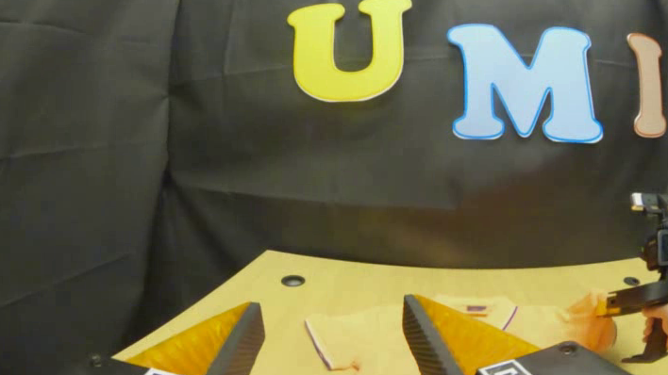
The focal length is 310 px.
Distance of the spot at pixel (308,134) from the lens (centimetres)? Around 83.2 centimetres
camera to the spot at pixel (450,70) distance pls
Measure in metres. Around 0.682 metres
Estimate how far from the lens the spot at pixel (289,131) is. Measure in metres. Around 0.849 metres
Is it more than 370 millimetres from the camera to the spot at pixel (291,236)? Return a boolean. True
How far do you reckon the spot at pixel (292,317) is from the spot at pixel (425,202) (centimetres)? Around 45.3 centimetres
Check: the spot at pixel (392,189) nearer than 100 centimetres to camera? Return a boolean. True
